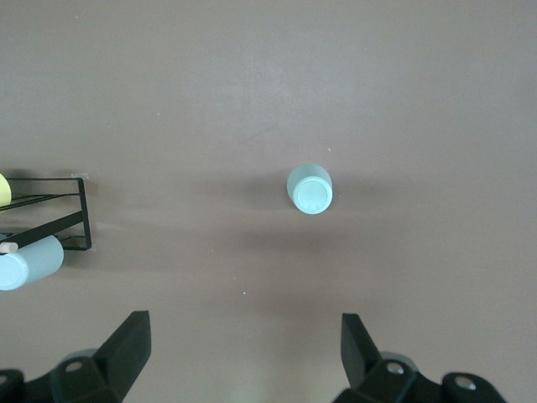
the light blue cup at <308, 180> L/R of the fingertips ... right
remaining stroke from the fingertips to the light blue cup at <308, 180> ... 0.304 meters
